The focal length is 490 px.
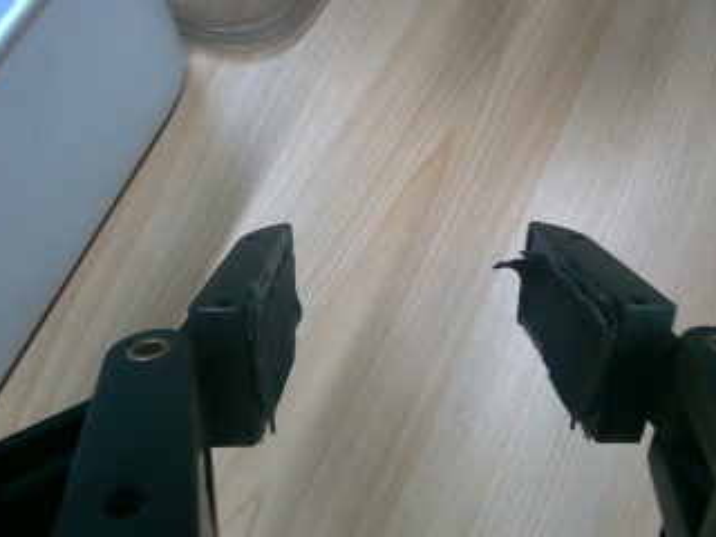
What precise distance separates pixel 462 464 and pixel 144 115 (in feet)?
0.536

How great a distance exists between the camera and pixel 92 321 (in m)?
0.173

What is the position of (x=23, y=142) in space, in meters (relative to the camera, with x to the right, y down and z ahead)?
(-0.086, -0.033, 0.127)

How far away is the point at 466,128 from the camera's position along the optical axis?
0.628 ft

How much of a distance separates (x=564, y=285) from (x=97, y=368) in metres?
0.154

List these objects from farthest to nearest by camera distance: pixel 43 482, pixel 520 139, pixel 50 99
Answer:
1. pixel 520 139
2. pixel 50 99
3. pixel 43 482

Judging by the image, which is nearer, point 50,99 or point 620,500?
point 50,99

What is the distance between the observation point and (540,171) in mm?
187

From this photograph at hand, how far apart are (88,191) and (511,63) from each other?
6.63 inches

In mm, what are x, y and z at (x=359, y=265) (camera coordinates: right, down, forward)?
(1, -1, 178)

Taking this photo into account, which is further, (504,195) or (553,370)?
(504,195)

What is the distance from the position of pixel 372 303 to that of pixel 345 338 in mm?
16

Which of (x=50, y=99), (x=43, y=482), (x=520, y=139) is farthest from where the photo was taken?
(x=520, y=139)

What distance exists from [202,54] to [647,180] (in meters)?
0.186

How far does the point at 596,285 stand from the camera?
0.080 meters

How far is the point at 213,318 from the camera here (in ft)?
0.247

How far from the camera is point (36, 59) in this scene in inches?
4.70

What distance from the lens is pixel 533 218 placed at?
7.16 inches

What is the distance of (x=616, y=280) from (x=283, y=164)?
0.448 ft

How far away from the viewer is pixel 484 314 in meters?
0.173

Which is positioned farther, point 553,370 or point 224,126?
point 224,126

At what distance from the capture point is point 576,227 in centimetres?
18.1

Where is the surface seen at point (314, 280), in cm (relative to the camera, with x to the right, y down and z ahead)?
(-1.6, 0.4, 17.6)
